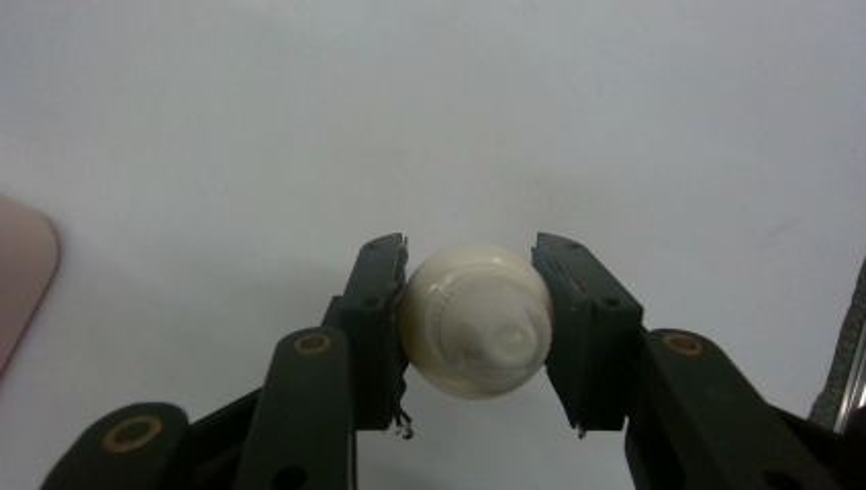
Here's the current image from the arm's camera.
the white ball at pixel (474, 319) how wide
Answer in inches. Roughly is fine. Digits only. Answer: 1
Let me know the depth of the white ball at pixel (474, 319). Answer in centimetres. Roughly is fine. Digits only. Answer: 8
